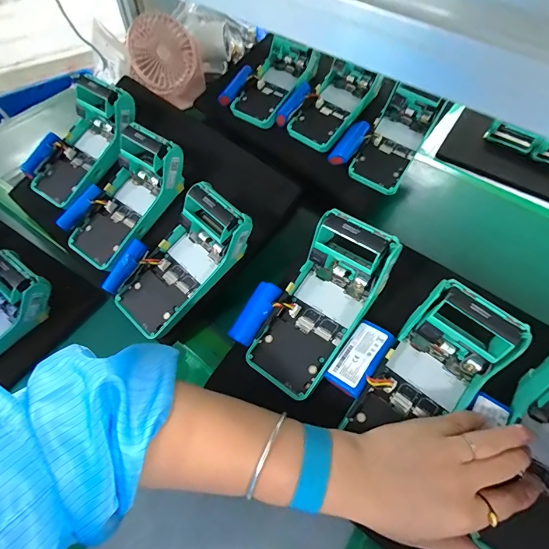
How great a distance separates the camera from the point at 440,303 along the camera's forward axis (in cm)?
28.9

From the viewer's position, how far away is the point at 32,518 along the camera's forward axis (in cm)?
18.4

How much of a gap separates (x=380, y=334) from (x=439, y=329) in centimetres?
5.0

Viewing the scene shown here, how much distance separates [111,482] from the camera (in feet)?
0.693

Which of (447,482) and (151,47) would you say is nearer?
(447,482)

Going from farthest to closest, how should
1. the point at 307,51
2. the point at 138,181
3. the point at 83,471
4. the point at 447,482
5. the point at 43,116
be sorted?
the point at 43,116
the point at 307,51
the point at 138,181
the point at 447,482
the point at 83,471

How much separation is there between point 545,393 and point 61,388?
1.162 feet

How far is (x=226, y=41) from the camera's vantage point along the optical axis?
2.124 ft

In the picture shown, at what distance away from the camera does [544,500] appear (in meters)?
0.282

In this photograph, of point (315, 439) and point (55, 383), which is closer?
point (55, 383)

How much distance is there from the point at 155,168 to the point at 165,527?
366 mm

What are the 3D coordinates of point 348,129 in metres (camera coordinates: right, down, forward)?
(0.110, -0.217, 0.526)

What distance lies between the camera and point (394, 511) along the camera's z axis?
0.815 feet

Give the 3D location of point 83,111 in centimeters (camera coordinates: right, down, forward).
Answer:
(-24.3, -20.8, 44.9)

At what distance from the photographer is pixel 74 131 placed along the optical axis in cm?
46.5

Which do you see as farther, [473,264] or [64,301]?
[473,264]

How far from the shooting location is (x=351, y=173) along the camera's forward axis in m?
0.502

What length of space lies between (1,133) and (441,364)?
2.362 ft

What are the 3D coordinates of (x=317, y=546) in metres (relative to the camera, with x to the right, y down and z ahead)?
(0.040, 0.251, 0.325)

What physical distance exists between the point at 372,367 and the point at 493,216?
40.5 cm

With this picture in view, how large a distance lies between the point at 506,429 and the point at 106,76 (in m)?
0.656

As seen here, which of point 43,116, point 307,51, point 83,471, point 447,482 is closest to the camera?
point 83,471

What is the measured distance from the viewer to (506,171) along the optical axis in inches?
24.36
